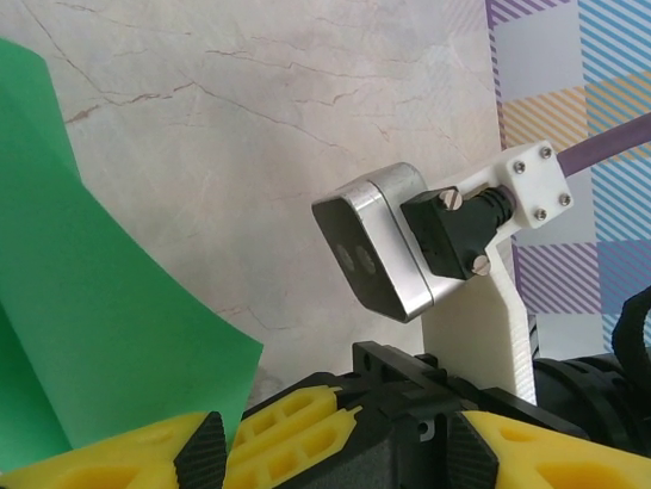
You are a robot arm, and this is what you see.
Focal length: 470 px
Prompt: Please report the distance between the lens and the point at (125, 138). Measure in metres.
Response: 0.149 metres

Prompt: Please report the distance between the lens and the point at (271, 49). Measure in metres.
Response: 0.207 metres

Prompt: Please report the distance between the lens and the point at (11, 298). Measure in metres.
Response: 0.117 metres

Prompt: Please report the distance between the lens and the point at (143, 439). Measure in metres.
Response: 0.076 metres

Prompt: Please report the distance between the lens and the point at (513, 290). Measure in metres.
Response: 0.126 metres

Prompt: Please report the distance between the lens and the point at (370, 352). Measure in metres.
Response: 0.169 metres

